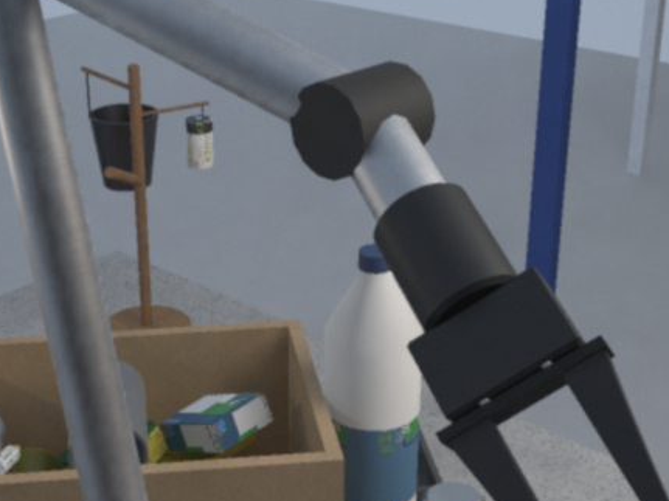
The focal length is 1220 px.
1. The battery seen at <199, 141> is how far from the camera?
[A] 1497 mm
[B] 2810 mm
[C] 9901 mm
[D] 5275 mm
A
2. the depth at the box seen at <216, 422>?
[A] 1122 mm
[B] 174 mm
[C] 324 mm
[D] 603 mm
A
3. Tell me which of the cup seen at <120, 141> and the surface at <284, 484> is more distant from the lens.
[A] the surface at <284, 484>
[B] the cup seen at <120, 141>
B
